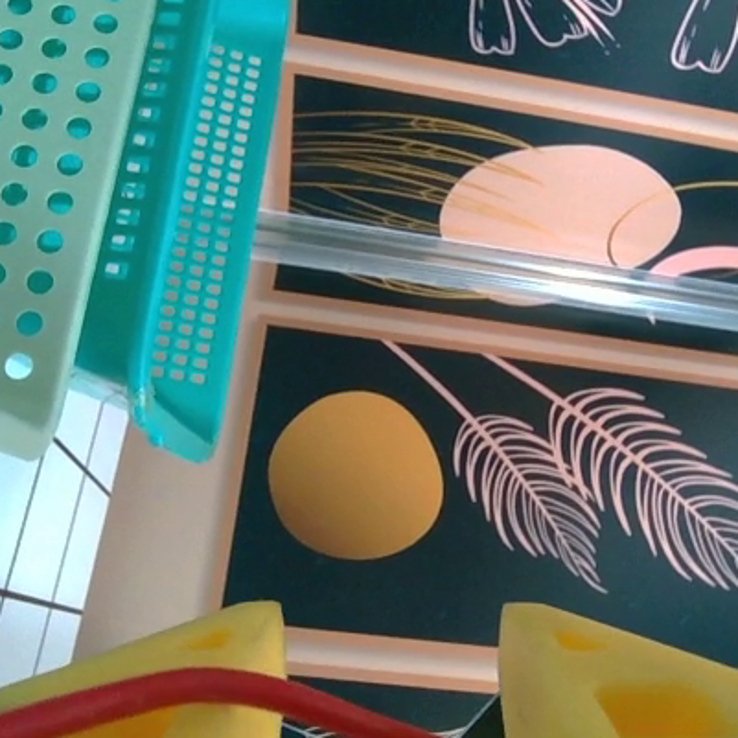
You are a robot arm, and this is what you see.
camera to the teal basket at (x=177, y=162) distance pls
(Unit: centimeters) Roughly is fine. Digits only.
26
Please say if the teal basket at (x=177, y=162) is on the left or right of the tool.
left
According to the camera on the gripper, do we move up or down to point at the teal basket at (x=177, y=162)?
up
